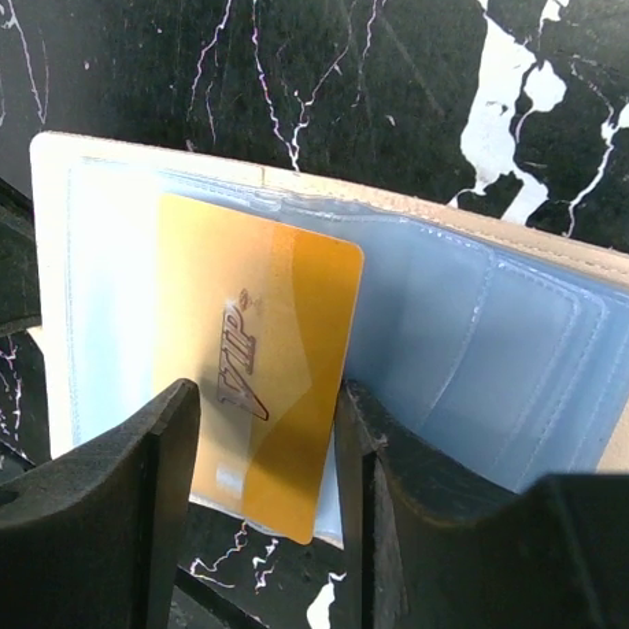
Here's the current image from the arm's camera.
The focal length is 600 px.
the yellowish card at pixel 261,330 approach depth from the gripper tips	0.3 inches.
